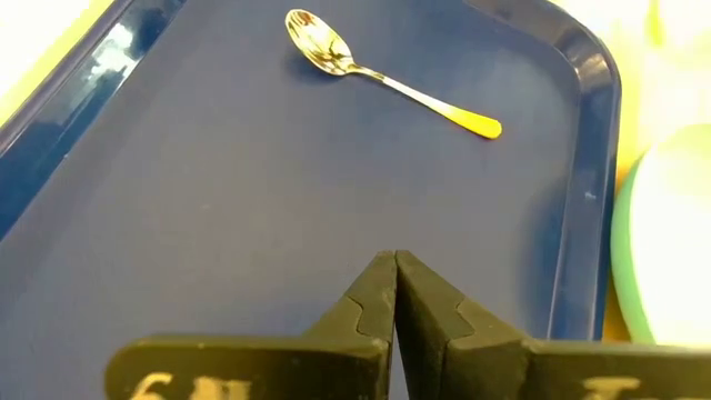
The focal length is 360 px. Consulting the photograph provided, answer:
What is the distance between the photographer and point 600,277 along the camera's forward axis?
0.221 m

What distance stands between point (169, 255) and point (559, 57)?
33.4 centimetres

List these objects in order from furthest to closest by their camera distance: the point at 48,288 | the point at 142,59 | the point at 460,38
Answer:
1. the point at 460,38
2. the point at 142,59
3. the point at 48,288

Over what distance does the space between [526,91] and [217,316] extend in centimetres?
27.5

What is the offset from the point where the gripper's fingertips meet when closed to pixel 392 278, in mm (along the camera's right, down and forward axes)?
(-2, -1, -25)

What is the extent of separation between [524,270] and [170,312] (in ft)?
0.705

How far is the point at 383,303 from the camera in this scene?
0.231 feet

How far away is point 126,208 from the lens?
0.196 meters

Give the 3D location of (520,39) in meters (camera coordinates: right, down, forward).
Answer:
(0.138, -0.139, 0.304)

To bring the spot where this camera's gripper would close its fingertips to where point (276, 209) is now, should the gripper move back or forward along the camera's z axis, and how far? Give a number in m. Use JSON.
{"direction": "forward", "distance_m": 0.105}

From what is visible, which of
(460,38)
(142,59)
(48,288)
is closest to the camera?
(48,288)

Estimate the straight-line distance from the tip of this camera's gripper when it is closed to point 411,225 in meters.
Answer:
0.124

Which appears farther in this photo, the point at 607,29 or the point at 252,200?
the point at 607,29

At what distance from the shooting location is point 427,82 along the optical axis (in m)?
0.270

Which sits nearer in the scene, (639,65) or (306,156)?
(306,156)

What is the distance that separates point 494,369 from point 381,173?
0.200m

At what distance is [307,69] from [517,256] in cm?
19.3

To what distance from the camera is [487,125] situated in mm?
265

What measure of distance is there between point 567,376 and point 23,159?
0.797 ft

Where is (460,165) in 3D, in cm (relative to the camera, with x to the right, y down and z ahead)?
(7.2, -2.7, 25.3)

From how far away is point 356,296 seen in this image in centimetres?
7.4

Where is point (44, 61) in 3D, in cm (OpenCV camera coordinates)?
(-19.5, -8.8, 22.1)

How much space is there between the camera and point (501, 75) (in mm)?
287

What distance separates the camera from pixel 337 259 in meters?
0.214

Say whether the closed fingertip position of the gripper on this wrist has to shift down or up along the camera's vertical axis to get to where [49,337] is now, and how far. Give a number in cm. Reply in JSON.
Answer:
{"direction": "down", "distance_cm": 4.5}

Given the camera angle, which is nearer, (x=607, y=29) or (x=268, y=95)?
(x=268, y=95)

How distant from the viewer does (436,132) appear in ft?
0.845
